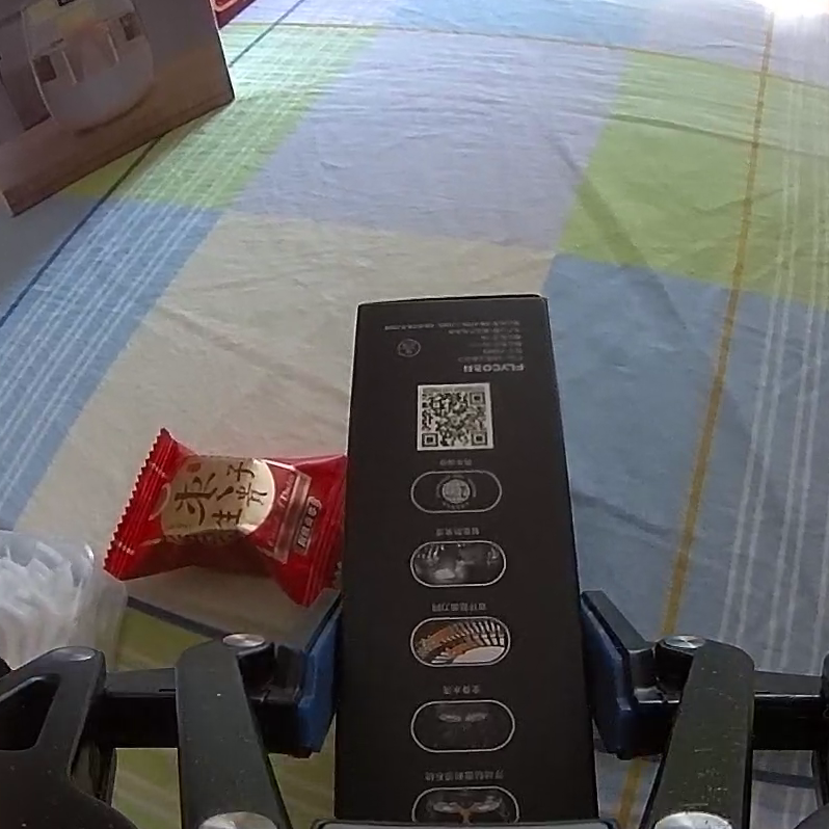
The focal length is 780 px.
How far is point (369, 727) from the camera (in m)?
0.111
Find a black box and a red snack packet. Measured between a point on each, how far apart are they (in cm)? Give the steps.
Black box: pixel (463, 699), depth ≈ 11.3 cm
Red snack packet: pixel (256, 516), depth ≈ 21.1 cm
Difference in the image plane ≈ 6.0 cm
Depth difference = 21.1 − 11.3 = 9.8 cm
Total distance = √(difference in the image plane² + depth difference²) = √(6.0² + 9.8²) = 11.5 cm
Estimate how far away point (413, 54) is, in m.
0.397
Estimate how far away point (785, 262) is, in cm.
29.3
